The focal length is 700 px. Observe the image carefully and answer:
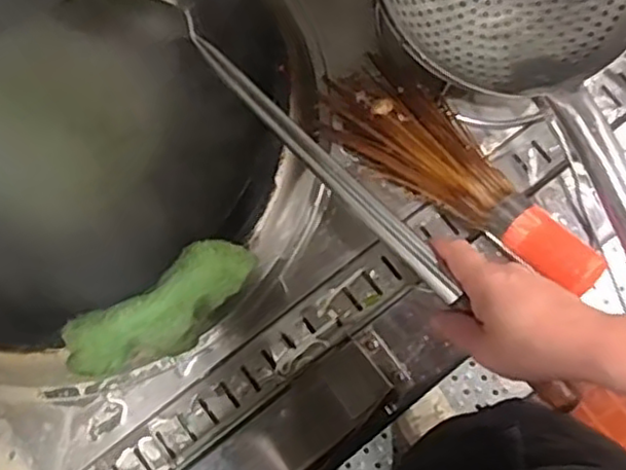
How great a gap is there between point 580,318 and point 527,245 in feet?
0.48

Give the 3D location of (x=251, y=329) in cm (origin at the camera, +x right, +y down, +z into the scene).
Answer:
(-6.0, 9.2, 68.0)

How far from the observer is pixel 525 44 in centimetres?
69.4

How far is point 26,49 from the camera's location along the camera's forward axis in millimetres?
476

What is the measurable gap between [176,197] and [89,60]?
0.376ft

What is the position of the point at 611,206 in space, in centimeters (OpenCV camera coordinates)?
(25.3, -2.4, 60.1)

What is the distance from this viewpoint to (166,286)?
1.594 ft

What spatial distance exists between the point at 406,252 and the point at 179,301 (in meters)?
0.17

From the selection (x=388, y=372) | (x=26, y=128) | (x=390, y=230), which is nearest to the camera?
(x=26, y=128)

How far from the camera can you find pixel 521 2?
706mm

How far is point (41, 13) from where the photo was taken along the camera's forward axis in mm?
492

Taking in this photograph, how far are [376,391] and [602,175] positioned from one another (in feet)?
0.87

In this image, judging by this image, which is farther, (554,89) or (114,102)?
(554,89)

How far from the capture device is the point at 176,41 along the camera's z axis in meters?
0.55

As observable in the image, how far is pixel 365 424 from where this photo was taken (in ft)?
1.93

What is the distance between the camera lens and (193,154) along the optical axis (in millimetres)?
543

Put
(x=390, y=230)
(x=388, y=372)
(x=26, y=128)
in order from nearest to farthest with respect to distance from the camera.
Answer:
(x=26, y=128) → (x=390, y=230) → (x=388, y=372)

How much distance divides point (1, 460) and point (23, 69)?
380 mm

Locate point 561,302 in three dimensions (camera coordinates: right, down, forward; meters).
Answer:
(0.167, 0.046, 0.474)

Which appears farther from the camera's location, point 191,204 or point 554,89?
point 554,89

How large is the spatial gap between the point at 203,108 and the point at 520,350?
0.30 metres

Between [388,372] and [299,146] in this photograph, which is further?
[388,372]

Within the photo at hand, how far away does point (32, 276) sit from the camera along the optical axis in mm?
481
